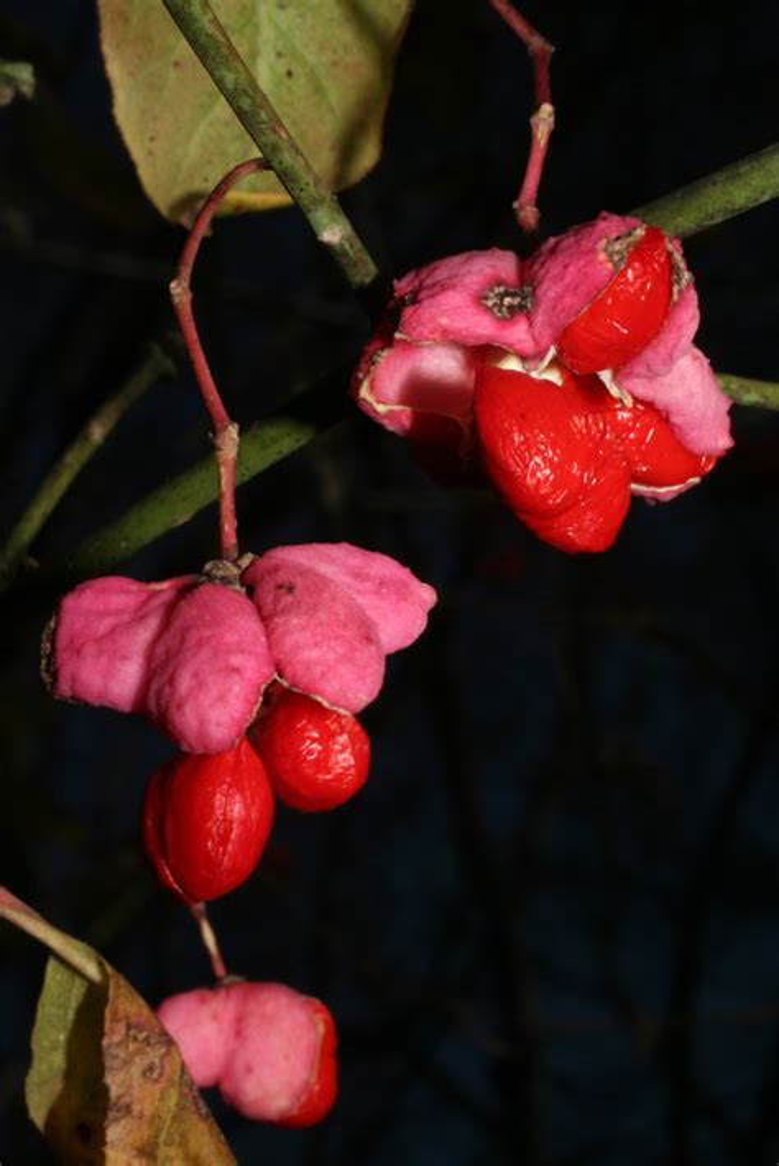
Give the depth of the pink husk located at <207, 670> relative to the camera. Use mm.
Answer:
77 millimetres.
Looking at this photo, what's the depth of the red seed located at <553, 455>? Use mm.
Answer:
76 millimetres.
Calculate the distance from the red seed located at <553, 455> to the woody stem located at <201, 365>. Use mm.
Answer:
12 millimetres.
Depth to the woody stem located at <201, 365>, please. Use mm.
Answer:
79 millimetres.
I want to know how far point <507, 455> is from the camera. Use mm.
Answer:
76 millimetres.
